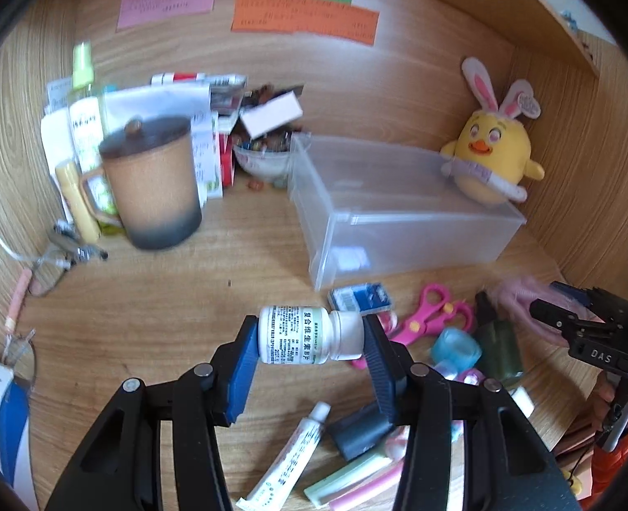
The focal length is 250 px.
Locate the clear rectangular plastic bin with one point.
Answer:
(399, 222)

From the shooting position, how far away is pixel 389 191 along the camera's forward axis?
346mm

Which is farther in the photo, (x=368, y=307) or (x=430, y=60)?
(x=430, y=60)

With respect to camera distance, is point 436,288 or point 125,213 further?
point 436,288

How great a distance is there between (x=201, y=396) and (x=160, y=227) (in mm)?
187

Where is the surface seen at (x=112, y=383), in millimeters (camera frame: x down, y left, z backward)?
(92, 145, -121)

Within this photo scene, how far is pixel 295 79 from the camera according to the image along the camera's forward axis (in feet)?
1.003

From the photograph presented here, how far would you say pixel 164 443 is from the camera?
10.5 cm

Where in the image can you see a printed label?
(298,341)

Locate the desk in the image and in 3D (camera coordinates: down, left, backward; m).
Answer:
[156, 305], at (0.041, 0.130, -0.178)

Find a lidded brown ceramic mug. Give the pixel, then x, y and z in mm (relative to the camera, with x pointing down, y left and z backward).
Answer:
(154,185), at (-58, 131, -172)

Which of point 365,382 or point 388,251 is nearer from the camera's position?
point 365,382

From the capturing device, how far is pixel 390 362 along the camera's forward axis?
0.269ft

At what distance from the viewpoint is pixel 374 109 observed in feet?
1.188

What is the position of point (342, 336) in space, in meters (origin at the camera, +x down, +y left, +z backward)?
(0.036, -0.013, -0.109)

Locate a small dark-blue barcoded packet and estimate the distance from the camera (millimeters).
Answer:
(360, 296), 205 millimeters

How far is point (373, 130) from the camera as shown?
39.0cm

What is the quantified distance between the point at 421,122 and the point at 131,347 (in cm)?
52.0

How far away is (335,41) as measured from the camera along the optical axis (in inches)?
10.68

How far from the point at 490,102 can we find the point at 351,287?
0.442 meters

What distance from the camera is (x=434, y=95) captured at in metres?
0.353

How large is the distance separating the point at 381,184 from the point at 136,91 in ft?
1.050
